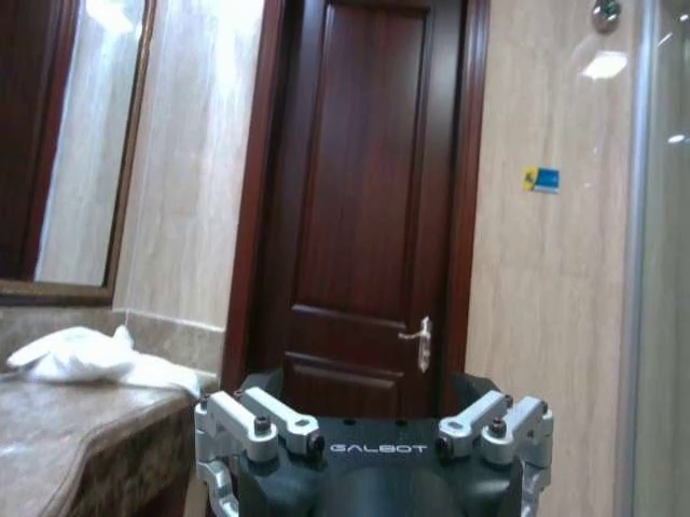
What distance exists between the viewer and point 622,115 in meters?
1.151

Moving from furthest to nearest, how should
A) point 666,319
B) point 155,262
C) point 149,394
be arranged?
point 155,262 → point 666,319 → point 149,394

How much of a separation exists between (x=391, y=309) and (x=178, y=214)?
800 mm

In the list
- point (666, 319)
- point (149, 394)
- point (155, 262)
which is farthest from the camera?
point (155, 262)

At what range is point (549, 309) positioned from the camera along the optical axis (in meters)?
1.124

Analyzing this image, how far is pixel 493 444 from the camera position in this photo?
0.407 ft

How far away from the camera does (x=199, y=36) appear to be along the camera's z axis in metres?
1.284

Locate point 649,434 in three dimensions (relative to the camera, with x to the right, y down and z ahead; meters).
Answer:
(0.873, 0.377, 1.013)

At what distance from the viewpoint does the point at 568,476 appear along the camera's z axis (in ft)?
3.537

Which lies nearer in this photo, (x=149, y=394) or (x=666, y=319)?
(x=149, y=394)

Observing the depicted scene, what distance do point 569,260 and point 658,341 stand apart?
11.39 inches

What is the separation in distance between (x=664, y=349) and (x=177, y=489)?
150.0 centimetres

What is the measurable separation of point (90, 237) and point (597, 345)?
1735 millimetres

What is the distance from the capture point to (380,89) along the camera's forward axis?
4.327ft

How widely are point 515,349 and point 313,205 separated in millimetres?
784

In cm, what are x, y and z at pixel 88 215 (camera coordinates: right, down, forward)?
(-93.0, -12.3, 125.4)

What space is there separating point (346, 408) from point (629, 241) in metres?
1.010

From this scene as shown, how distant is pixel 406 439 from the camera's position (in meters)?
0.134

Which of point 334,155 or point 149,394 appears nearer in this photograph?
point 149,394

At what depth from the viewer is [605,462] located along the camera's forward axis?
1.074 metres

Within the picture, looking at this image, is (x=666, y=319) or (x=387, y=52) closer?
(x=666, y=319)

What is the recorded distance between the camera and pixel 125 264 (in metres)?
1.214

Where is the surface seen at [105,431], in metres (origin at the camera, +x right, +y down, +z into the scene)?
(-0.474, 0.248, 0.680)
